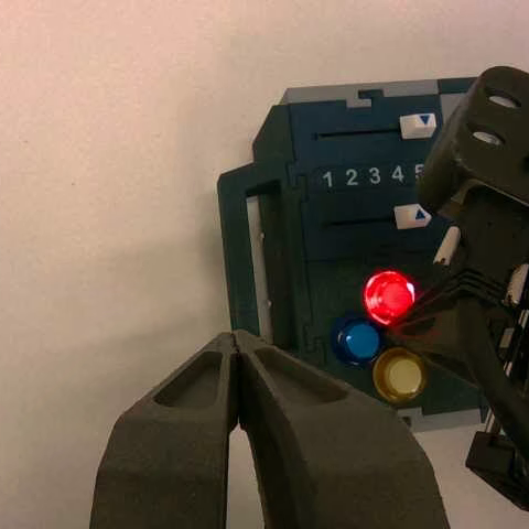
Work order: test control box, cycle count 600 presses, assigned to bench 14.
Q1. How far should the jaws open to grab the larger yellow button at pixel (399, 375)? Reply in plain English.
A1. That'd be about 3.0 cm.

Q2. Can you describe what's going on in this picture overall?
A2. A dark box with sliders, a handle and coloured round buttons sits on a pale surface. The dark jaws of a gripper reach in from the bottom edge, and another black mechanical part covers the right side of the box. One of the round buttons is glowing red.

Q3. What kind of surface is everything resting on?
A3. It is resting on a plain, pale, off-white surface.

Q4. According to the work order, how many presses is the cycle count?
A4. 600 presses

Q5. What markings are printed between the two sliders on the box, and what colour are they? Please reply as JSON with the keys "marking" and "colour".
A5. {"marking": "a row of numbers starting 1 2 3 4", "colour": "white"}

